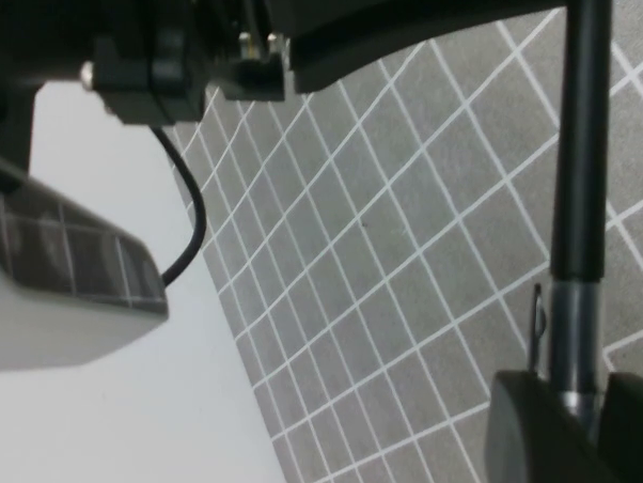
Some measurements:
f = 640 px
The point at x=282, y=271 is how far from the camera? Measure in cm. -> ~48.7 centimeters
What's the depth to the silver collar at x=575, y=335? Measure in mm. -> ~111 millimeters
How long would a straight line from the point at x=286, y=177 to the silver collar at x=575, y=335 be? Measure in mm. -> ~370 millimeters
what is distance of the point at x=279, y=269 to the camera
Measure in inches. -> ~19.3 inches
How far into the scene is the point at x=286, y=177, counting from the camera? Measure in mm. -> ~470 millimeters
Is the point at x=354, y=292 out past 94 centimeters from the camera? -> No
